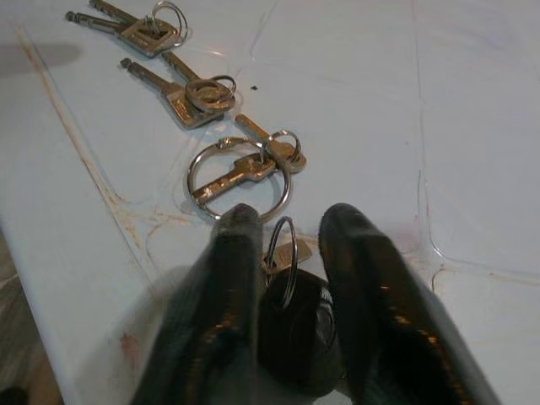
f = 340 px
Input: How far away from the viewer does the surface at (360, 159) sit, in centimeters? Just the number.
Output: 16.0
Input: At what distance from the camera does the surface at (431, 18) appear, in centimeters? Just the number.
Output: 28.6
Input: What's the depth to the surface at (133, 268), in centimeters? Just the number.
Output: 10.9
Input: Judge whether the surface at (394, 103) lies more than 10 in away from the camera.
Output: nope
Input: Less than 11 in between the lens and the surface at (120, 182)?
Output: yep
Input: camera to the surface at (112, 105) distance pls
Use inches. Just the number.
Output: 5.8
